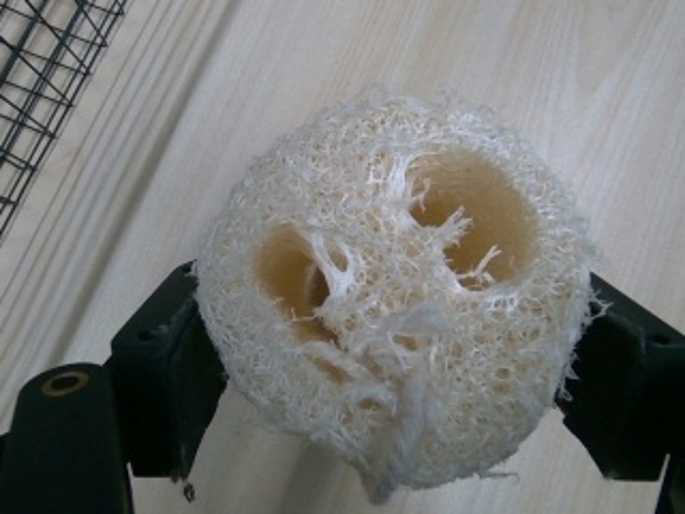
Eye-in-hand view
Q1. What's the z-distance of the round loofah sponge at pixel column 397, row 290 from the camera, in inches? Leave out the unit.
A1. 2.3

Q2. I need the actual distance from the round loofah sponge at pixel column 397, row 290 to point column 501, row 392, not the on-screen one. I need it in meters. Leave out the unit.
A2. 0.017

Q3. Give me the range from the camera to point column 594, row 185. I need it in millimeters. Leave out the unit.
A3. 177

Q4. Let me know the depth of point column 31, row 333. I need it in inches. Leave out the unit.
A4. 6.1

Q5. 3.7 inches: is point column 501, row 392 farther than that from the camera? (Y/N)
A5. N

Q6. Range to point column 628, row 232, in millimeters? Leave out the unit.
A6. 174

